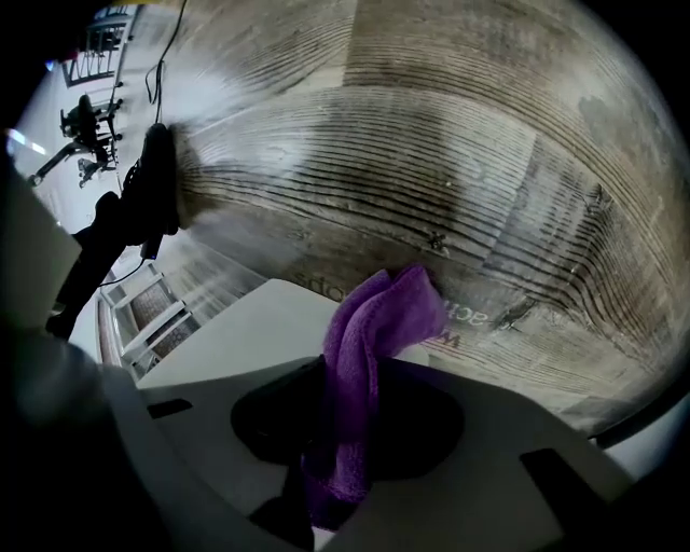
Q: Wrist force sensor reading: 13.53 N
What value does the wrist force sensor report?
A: The wrist force sensor reports a value of 13.53 N.
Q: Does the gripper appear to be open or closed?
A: Closed on an item
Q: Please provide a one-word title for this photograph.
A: Gripper
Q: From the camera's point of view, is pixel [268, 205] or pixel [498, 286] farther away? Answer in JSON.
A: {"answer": "pixel [268, 205]"}
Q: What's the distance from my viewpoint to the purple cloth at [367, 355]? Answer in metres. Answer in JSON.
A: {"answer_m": 0.085}
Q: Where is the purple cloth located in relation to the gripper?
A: The purple cloth is between the dark fingers of the gripper.
